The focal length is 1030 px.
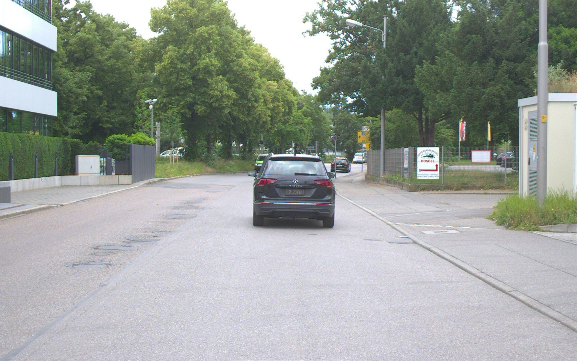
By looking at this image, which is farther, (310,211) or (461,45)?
(461,45)

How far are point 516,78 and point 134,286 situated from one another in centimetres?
3140

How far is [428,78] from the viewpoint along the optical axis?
43537mm

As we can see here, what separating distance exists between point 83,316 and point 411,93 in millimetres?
41238

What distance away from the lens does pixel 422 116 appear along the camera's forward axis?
55.9 m

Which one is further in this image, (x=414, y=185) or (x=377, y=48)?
(x=377, y=48)

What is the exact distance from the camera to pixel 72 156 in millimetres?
47917

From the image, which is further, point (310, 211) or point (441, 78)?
point (441, 78)

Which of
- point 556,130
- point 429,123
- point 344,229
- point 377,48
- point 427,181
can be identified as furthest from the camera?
point 377,48

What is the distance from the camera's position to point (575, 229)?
63.9 ft

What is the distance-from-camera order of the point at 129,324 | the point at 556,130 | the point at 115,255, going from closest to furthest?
the point at 129,324, the point at 115,255, the point at 556,130

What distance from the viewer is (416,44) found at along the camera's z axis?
5041 cm

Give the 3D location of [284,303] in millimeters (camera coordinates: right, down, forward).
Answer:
(-26, 1327, 10891)

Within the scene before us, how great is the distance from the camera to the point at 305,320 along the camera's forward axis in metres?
9.97

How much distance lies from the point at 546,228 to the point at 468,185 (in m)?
20.4

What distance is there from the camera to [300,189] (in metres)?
21.6

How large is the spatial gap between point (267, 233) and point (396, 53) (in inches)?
1257

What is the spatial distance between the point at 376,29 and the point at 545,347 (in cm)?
5341

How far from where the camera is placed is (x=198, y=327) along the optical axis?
9.34 m

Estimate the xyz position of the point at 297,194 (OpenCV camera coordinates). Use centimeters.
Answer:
(23, 37, 2178)

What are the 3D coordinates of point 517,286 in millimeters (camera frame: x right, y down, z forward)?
(2841, 1342, 12650)

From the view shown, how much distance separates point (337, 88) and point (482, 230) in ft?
141

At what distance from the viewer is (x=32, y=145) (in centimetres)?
4068
